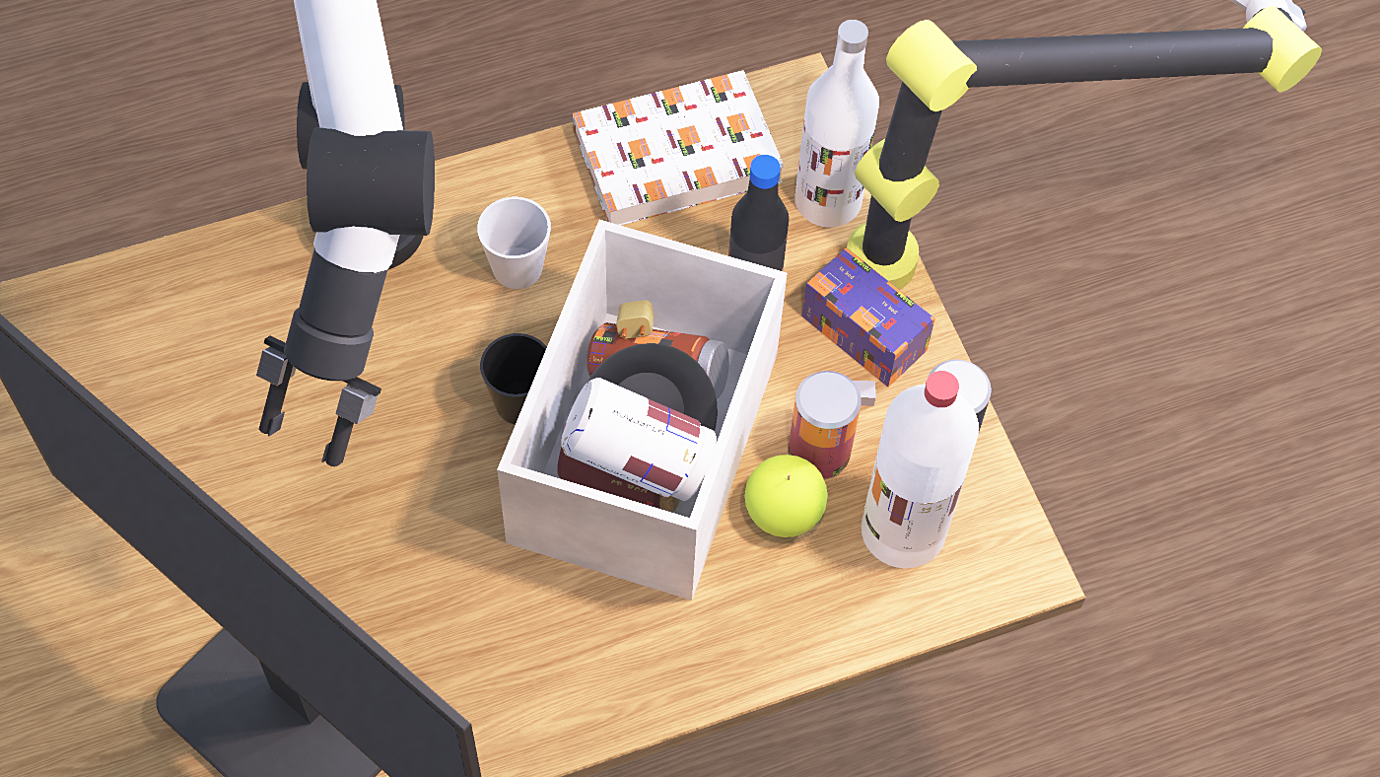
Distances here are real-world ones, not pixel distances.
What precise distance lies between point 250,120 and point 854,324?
4.867 ft

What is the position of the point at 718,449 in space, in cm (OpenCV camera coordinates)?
(2.7, 5.8, 203.7)

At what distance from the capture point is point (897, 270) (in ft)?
7.538

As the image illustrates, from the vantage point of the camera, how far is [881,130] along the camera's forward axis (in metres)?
3.395

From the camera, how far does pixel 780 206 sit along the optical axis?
2.175 meters

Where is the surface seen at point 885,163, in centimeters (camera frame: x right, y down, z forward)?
(19.9, -22.9, 215.4)

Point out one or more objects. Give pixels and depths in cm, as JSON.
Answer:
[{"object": "box", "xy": [867, 317], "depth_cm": 222.7}, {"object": "bottle", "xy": [837, 133], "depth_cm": 220.8}]

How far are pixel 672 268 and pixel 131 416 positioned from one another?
0.593 meters

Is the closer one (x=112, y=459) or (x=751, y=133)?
(x=112, y=459)

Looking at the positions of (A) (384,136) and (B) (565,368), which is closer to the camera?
(A) (384,136)

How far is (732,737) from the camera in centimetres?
290.2

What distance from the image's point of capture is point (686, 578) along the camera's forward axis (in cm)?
210.1

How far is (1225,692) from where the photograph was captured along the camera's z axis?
9.683 feet

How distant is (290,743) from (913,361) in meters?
0.764

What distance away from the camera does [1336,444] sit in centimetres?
314.4

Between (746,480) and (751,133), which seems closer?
(746,480)

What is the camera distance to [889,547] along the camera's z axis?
7.005 feet

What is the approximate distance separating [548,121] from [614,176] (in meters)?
1.064
